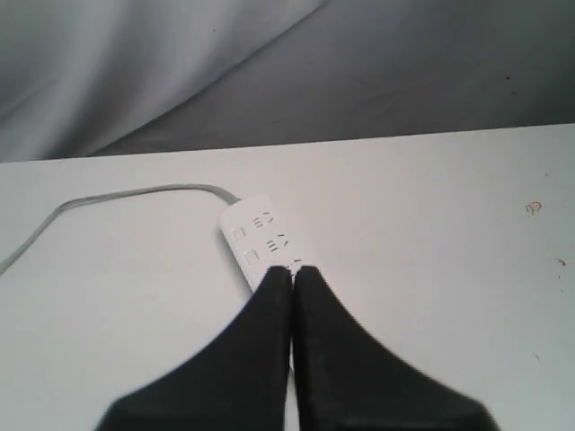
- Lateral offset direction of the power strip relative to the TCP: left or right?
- left
